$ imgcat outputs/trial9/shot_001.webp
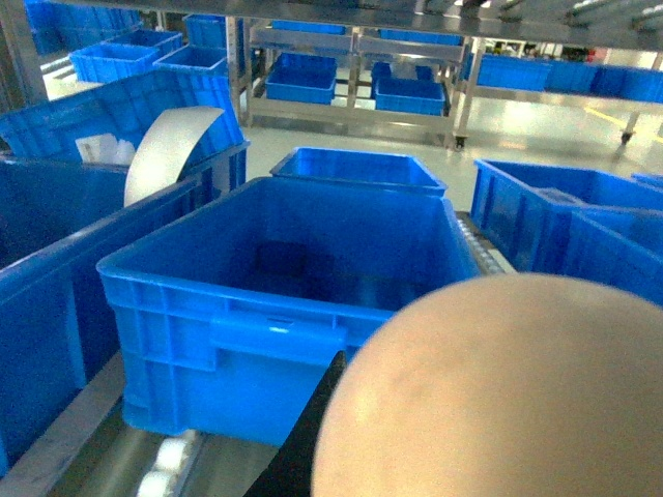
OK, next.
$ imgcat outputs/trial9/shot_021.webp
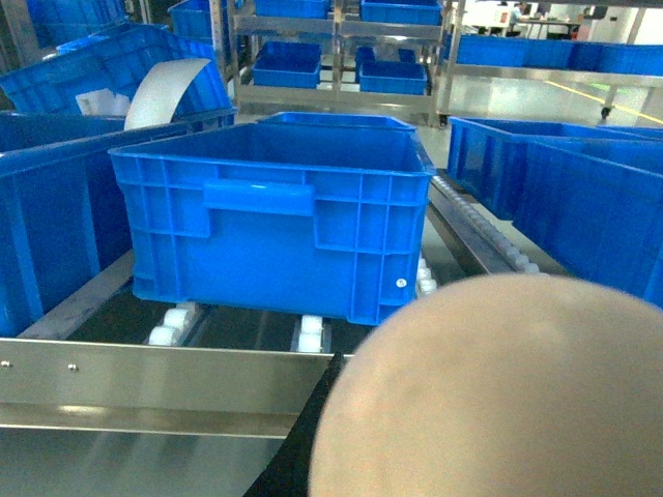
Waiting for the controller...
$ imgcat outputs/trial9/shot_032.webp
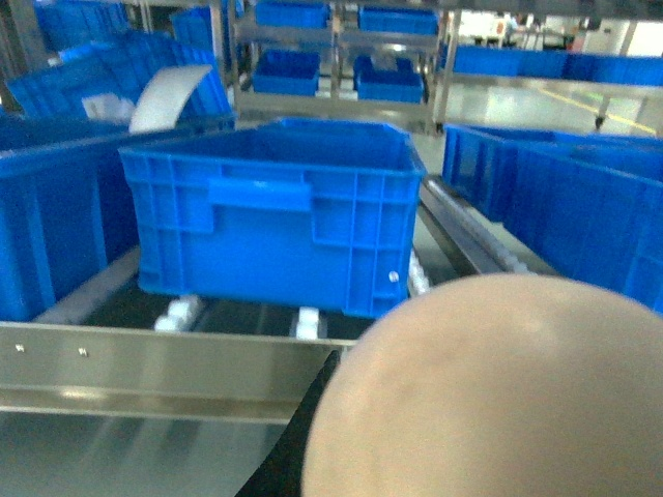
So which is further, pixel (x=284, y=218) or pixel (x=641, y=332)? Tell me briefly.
Pixel (x=284, y=218) is further.
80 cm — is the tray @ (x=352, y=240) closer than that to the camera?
yep
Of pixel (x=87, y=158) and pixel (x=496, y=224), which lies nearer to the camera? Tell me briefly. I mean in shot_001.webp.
Pixel (x=87, y=158), by the look of it.
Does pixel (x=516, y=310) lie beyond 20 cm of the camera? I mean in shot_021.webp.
nope
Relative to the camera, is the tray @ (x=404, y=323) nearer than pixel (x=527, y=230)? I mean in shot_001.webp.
yep
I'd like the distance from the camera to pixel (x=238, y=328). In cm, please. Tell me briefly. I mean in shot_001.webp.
30.6 cm or so.
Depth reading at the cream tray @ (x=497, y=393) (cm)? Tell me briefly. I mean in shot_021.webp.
Maybe 6.3 cm.
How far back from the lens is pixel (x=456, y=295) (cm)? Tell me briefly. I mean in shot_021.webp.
It's 8.3 cm away.
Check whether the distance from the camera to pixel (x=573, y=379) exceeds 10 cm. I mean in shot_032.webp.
nope
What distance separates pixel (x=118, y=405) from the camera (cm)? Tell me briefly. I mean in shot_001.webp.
Somewhere near 39.5 cm.
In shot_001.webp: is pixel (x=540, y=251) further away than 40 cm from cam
yep
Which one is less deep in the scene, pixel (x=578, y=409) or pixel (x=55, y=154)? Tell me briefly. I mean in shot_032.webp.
Closer: pixel (x=578, y=409)
